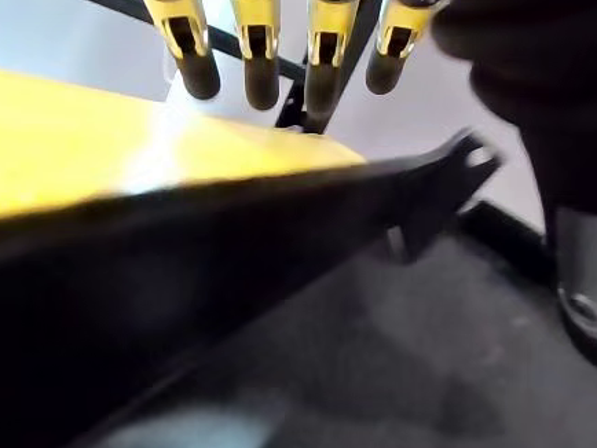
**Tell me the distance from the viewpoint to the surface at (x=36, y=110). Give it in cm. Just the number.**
6.0

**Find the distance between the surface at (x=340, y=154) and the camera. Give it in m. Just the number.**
0.177

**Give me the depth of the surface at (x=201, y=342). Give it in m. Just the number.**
0.078

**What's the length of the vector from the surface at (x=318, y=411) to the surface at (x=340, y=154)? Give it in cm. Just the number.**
11.0

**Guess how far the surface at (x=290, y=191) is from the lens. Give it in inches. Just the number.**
2.9

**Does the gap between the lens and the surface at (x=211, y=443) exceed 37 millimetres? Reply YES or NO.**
YES

